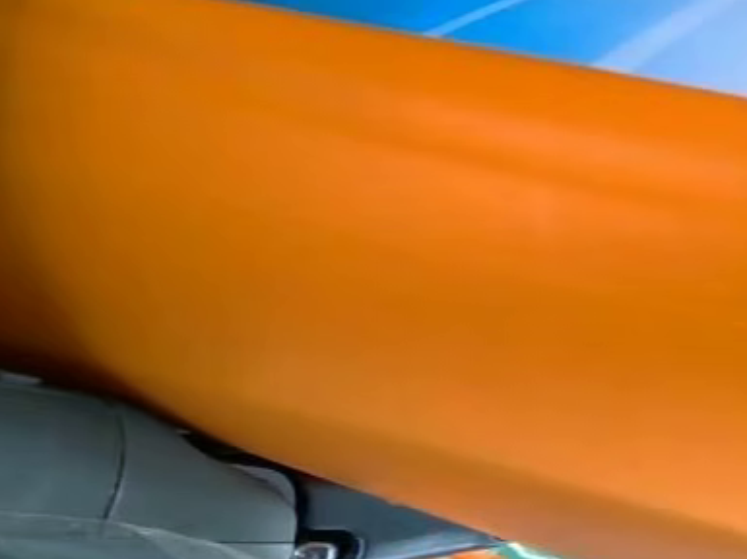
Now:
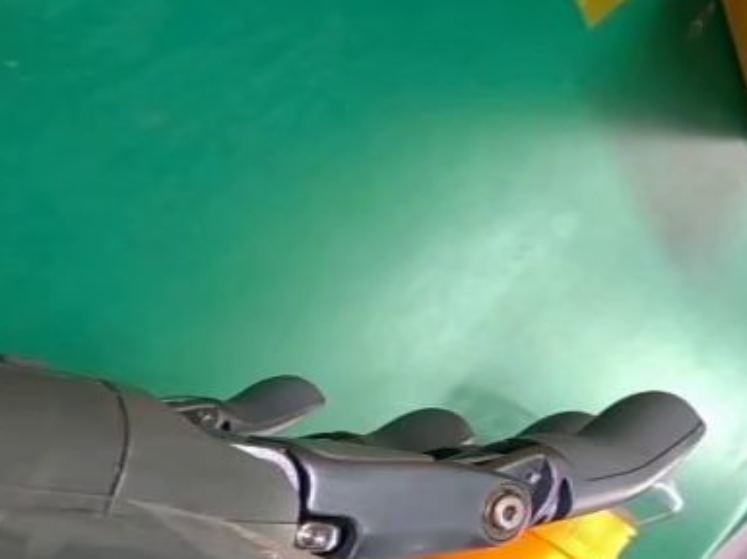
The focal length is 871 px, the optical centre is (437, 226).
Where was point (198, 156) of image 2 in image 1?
out of view
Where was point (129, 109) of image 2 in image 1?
out of view
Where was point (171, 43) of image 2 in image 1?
out of view
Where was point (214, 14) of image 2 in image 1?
out of view
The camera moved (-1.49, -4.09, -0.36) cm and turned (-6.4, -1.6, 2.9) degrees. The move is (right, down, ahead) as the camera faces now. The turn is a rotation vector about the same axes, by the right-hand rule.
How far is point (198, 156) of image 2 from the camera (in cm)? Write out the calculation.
In image 1: out of view, so can't triangulate
Depth by eye ~ 6.7 cm
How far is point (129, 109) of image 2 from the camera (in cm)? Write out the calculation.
In image 1: out of view, so can't triangulate
Depth by eye ~ 6.2 cm
